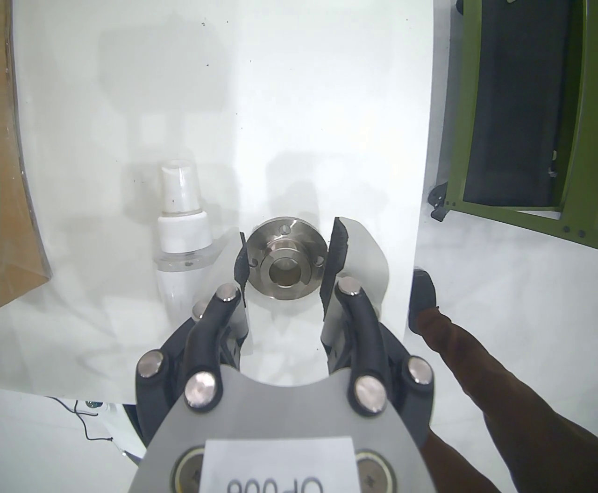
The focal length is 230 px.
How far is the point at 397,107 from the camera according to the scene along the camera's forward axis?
123mm

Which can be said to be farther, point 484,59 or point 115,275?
point 484,59

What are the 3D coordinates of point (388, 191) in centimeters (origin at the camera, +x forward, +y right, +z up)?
(13.7, 6.1, 2.8)

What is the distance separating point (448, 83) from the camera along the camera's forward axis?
62.7cm

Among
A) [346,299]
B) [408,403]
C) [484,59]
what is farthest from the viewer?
[484,59]

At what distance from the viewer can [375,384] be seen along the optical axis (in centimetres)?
5.6

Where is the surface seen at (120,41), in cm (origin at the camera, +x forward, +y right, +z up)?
(11.4, -9.4, 10.9)

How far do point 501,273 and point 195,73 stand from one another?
3.718 feet

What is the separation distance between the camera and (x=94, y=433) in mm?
1030

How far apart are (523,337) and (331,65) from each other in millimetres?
1392

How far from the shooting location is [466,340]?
600mm

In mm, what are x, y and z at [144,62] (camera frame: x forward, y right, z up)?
(118, -81, 97)

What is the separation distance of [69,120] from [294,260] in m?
0.160

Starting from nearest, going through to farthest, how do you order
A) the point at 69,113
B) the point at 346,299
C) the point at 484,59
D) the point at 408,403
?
the point at 408,403, the point at 346,299, the point at 69,113, the point at 484,59

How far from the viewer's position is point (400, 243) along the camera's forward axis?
0.480ft

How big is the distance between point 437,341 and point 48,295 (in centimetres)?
88.8

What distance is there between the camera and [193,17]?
11.1 cm

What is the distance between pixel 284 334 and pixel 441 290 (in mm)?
881

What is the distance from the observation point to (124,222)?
0.476 feet

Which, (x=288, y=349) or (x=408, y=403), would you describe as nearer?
(x=408, y=403)

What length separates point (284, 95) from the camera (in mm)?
123

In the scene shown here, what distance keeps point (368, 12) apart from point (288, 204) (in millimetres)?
113
